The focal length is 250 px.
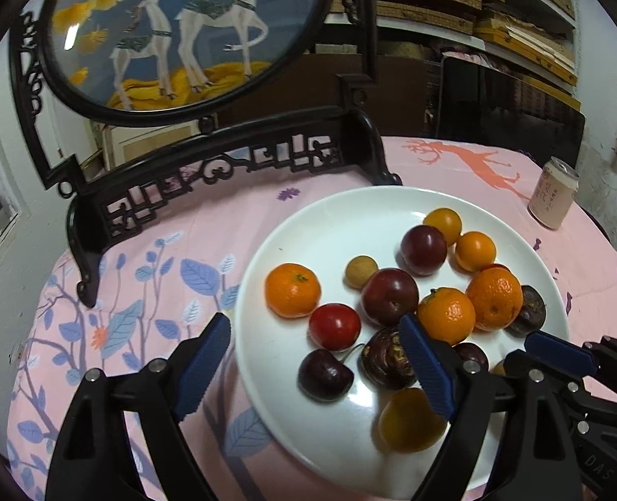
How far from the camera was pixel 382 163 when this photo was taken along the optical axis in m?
0.276

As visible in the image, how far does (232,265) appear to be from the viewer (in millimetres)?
215

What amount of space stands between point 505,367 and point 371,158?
0.840 feet

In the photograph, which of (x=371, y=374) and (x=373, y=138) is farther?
(x=373, y=138)

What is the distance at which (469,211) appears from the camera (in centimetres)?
21.1

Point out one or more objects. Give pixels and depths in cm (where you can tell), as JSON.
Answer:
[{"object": "red tomato-like fruit", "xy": [334, 326], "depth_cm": 14.0}, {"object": "dark cherry", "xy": [324, 376], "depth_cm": 12.0}, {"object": "white plate", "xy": [313, 217], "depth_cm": 21.7}, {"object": "black carved stand", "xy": [216, 168], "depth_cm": 25.7}, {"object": "drink can", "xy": [551, 199]}]

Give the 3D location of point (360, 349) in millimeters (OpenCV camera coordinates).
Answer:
(34, 65, 154)

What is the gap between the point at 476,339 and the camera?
0.146 metres

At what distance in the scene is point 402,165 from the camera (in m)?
0.333

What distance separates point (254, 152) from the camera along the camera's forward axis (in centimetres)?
25.9

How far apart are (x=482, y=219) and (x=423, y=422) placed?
20.0 centimetres

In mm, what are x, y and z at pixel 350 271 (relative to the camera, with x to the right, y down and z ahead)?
(31, 15, 181)

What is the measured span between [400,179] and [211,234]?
218mm

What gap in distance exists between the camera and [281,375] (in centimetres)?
13.5

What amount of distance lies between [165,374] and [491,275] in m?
0.183

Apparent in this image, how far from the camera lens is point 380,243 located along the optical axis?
21.8 centimetres

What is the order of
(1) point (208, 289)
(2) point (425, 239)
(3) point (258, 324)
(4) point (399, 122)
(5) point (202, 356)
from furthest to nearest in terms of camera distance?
(4) point (399, 122) → (1) point (208, 289) → (2) point (425, 239) → (3) point (258, 324) → (5) point (202, 356)

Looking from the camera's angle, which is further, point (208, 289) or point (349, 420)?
point (208, 289)
